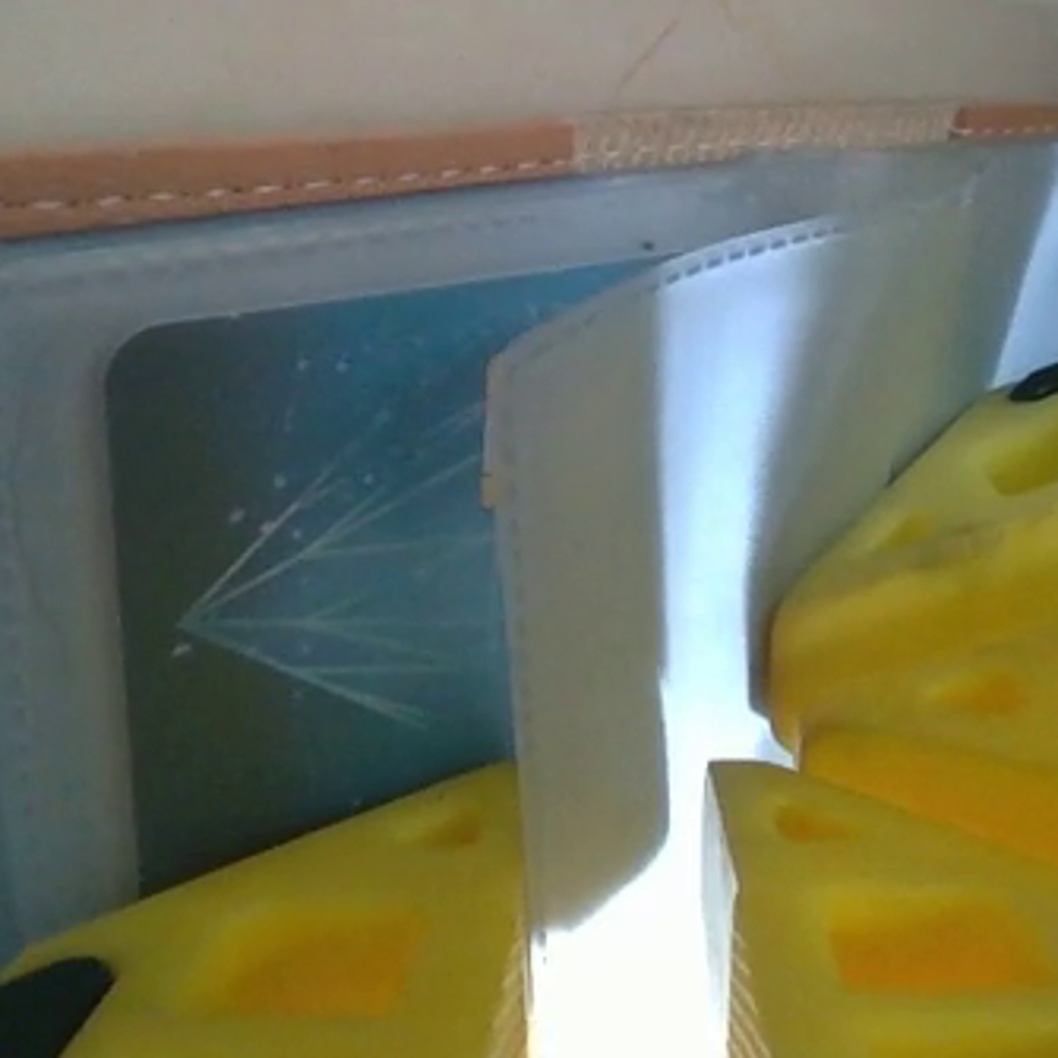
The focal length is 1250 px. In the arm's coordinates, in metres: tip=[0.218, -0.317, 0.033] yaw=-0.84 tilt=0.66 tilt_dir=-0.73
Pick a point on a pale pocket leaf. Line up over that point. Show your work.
Pale pocket leaf: pixel (607, 554)
Going straight down, the gripper lands at: (595, 793)
Error right in the picture ≈ 0.003 m
Error up in the picture ≈ 0.020 m
Picture right, in the arm's axes = (cos(yaw), sin(yaw)) = (cos(-0.84), sin(-0.84)) = (0.667, -0.745)
Picture up, in the arm's axes = (-sin(yaw), cos(yaw)) = (0.745, 0.667)
Move = error right × picture right + error up × picture up = 0.003 × (0.667, -0.745) + 0.020 × (0.745, 0.667) = (0.017, 0.011) m
Goal = tip + move = (0.218, -0.317) + (0.017, 0.011) = (0.235, -0.306) m
Distance to move = √(0.017² + 0.011²) = 0.02025 m
Lined up to begin with (within 0.02 m)? 0.02025 ≥ 0.02, so no
